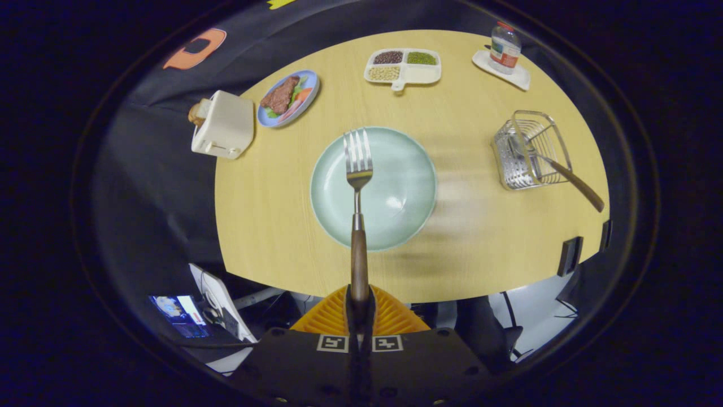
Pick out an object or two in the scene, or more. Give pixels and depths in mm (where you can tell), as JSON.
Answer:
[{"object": "spoon", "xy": [557, 167]}, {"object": "bottle", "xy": [505, 48]}, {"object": "small white tray", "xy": [522, 79]}, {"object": "table", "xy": [451, 249], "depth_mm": 243}, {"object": "fork", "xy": [358, 186]}, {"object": "plate", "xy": [395, 186], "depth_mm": 272}]

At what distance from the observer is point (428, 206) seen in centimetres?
24.3

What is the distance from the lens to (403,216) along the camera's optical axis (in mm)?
266

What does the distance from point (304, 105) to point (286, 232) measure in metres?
0.313

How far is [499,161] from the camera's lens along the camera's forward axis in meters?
0.207

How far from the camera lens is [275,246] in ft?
1.156

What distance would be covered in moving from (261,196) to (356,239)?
0.341 m

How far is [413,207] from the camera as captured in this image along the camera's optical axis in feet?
0.854

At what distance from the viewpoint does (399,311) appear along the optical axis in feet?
0.301

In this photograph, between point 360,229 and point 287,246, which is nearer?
point 360,229

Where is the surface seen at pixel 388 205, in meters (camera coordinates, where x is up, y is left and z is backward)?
(0.002, -0.033, -0.275)

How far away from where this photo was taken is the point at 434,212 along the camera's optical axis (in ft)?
0.837

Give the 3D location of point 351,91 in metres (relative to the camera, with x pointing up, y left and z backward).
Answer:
(0.284, 0.034, -0.313)

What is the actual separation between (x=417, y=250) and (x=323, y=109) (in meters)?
0.365

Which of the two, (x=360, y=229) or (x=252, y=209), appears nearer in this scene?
(x=360, y=229)

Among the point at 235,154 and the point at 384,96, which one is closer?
the point at 384,96

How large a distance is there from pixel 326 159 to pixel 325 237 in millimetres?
156

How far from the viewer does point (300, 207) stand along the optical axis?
1.088 feet
